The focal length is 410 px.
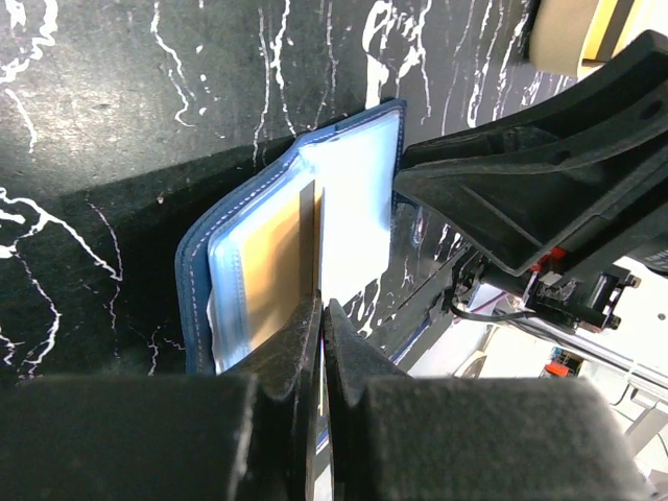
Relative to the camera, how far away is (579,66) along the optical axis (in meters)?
0.316

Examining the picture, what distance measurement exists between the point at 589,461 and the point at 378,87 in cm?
18.4

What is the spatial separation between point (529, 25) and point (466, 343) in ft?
1.678

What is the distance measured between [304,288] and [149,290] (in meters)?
0.065

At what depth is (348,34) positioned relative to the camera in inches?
6.23

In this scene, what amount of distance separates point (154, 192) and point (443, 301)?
1.260ft

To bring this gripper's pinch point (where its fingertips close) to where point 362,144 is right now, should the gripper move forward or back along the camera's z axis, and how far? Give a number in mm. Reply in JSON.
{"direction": "forward", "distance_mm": 37}

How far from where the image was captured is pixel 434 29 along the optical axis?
0.685ft

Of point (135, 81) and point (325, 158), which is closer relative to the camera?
point (135, 81)

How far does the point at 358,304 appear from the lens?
0.269 meters

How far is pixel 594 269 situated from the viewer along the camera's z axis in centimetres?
18.9

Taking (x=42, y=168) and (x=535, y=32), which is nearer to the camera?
(x=42, y=168)

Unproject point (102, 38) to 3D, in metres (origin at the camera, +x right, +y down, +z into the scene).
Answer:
(-0.052, -0.050, 0.093)

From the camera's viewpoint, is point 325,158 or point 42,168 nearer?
point 42,168

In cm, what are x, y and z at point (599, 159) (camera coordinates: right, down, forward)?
(10.6, -3.7, 15.7)

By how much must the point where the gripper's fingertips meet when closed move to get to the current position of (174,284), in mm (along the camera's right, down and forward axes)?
(-50, -8, -10)

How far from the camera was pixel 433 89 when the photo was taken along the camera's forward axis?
23.4 cm

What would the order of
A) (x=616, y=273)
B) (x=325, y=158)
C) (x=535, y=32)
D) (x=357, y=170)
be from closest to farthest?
(x=325, y=158)
(x=357, y=170)
(x=535, y=32)
(x=616, y=273)

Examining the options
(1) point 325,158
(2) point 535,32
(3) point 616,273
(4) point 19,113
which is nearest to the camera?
(4) point 19,113

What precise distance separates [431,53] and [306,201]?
0.398ft

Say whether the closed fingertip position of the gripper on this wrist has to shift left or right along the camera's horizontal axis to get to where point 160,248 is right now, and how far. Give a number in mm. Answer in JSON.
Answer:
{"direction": "left", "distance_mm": 51}

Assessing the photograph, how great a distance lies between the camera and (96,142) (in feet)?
0.331

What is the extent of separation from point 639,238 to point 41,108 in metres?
0.211

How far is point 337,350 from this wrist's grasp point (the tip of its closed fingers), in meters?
0.055

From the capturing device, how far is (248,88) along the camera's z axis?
0.131 meters

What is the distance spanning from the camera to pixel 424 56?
0.211m

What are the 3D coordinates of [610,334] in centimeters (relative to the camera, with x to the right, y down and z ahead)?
(28.7, 8.2, 41.0)
